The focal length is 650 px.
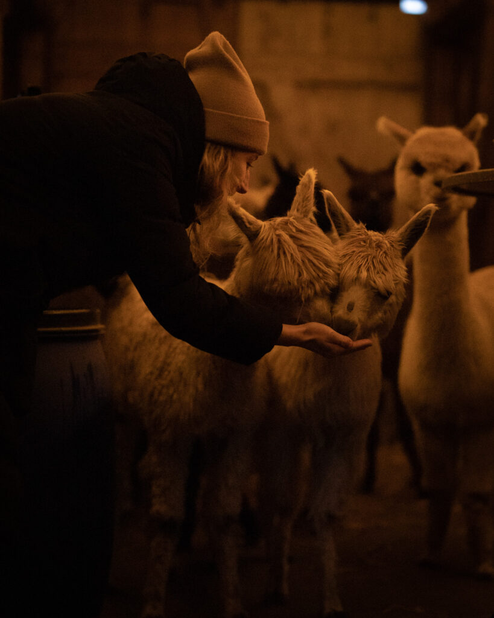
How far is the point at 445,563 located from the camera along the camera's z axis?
9.20 feet

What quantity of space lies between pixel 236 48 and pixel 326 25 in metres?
1.03

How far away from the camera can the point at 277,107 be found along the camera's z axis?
5520 millimetres

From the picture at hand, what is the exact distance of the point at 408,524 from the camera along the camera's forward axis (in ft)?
11.1

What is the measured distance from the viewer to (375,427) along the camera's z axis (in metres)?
3.80

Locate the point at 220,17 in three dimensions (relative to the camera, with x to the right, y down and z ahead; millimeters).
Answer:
(-193, -2118, 4695)

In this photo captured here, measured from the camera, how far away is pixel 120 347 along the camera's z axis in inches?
93.4

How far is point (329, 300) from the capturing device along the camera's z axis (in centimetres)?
187

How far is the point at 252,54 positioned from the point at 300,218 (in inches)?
155

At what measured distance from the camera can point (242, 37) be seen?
5.33m

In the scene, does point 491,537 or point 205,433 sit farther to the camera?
point 491,537

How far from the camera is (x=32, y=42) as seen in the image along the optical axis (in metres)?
4.25

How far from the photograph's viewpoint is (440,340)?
254 centimetres

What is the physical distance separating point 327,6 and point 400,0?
2.07 feet

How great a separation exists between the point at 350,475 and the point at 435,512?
80 cm

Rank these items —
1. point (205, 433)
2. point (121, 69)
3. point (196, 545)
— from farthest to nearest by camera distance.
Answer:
point (196, 545) > point (205, 433) > point (121, 69)

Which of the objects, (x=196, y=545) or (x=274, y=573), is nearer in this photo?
(x=274, y=573)

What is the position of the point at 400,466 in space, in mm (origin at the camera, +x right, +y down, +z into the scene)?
(1117, 1146, 4715)

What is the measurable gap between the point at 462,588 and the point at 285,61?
14.5 ft

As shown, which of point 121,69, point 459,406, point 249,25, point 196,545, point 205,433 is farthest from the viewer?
point 249,25

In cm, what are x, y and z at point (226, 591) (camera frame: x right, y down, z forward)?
(-7, 92, 210)

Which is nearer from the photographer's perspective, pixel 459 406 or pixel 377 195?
pixel 459 406

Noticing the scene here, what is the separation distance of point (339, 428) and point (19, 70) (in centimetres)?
349
